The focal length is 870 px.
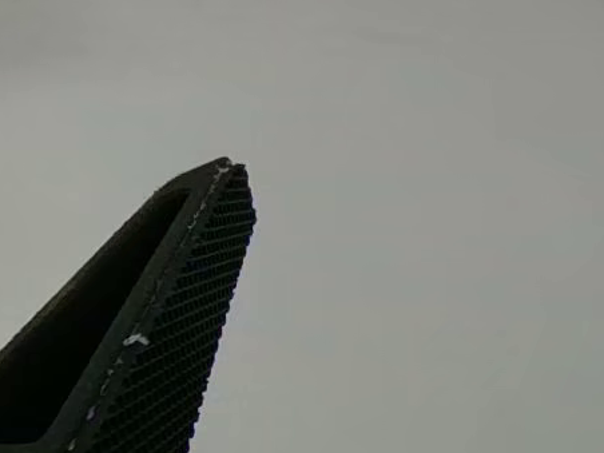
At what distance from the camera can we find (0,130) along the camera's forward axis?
0.379 m

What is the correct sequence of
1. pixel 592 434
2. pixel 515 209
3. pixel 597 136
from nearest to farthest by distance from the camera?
1. pixel 592 434
2. pixel 515 209
3. pixel 597 136

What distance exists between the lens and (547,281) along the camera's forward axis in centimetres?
29.7

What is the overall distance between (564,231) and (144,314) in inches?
9.71

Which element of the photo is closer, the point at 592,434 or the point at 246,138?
the point at 592,434

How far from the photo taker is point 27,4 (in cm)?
46.3

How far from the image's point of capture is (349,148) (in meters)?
0.363

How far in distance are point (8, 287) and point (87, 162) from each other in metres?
0.068

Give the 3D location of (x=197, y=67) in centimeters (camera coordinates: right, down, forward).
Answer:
(-4.4, -7.2, 41.4)

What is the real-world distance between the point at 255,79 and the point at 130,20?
8.1 centimetres

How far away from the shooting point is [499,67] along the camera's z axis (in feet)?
1.343

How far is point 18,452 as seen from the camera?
82 mm

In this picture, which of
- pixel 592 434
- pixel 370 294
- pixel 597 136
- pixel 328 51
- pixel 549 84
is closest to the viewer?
pixel 592 434

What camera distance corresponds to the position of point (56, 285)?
309 mm

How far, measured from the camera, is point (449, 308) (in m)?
0.290

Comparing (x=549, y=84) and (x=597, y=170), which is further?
(x=549, y=84)

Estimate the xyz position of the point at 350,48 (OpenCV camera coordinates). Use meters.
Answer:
(0.025, -0.086, 0.425)

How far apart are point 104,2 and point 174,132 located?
12.5 cm

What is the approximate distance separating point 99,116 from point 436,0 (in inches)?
7.39

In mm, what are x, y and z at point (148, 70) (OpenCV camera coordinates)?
(-65, -70, 412)

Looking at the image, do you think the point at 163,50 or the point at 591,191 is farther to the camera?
the point at 163,50

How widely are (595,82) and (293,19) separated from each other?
0.155 m

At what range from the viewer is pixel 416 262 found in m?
0.308
